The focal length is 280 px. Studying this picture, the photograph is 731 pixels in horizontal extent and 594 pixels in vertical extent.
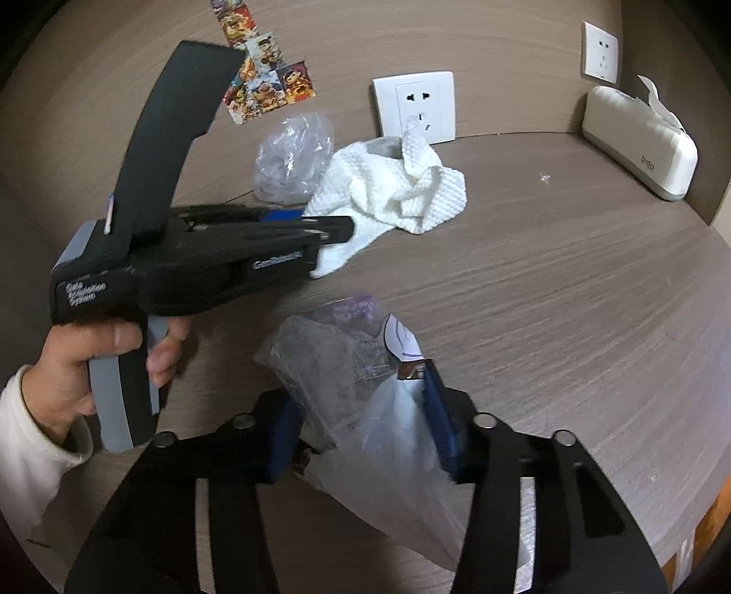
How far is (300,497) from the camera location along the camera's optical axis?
105 mm

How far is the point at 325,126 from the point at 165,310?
7.95 inches

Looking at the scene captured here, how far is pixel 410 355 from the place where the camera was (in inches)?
4.31

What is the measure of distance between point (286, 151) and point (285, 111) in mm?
57

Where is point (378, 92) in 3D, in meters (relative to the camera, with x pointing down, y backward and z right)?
(-0.196, -0.211, 0.013)

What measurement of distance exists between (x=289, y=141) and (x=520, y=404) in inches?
9.72

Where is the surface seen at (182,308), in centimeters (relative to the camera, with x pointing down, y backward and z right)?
(0.3, -8.1, -6.2)

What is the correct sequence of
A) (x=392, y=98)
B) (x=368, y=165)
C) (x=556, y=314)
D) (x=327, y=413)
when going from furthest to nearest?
1. (x=392, y=98)
2. (x=368, y=165)
3. (x=556, y=314)
4. (x=327, y=413)

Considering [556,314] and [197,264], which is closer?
[197,264]

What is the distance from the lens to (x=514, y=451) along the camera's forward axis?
0.204 ft

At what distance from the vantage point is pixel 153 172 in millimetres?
65

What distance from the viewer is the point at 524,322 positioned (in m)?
0.14

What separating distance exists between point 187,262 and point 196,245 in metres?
0.01

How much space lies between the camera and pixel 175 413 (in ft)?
0.46

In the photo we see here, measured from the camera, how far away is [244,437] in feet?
0.23

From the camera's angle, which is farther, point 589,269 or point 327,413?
point 589,269

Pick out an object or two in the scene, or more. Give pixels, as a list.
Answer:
- crumpled clear plastic bag (347,379)

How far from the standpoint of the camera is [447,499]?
8.7cm
